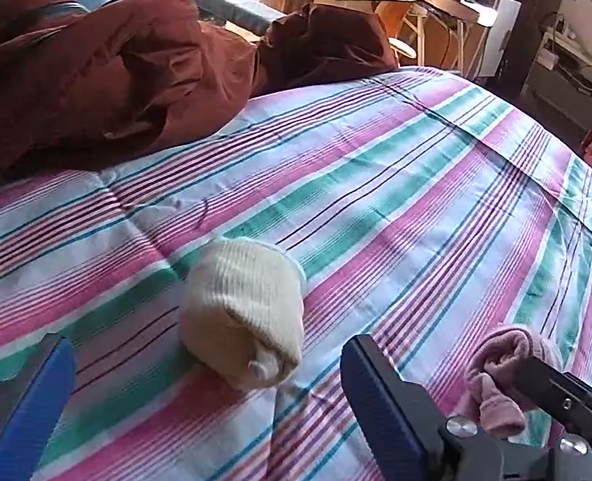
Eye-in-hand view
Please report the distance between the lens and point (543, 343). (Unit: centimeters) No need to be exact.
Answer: Around 20 centimeters
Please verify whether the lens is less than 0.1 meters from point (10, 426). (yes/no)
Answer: Yes
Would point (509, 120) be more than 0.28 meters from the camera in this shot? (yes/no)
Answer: Yes
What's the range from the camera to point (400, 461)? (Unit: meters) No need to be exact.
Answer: Around 0.08 meters
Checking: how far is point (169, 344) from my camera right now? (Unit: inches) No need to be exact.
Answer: Around 8 inches
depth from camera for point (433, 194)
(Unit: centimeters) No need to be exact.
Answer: Around 35 centimeters
